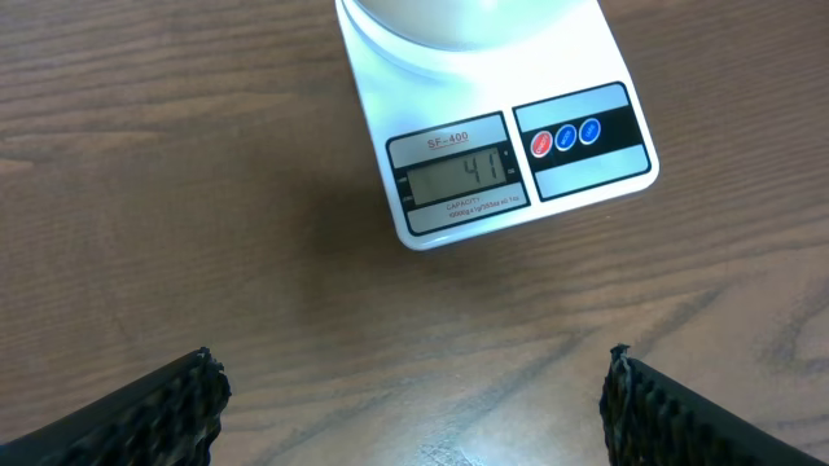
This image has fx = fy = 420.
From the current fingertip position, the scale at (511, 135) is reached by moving 2.0 inches to the right, 0.8 inches up and 6.3 inches forward.
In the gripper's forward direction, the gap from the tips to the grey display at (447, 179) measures 5.7 inches.
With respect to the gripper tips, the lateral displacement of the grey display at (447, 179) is 0.6 inches to the right.
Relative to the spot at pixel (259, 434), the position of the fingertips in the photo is higher.
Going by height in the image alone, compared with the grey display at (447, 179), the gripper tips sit lower.
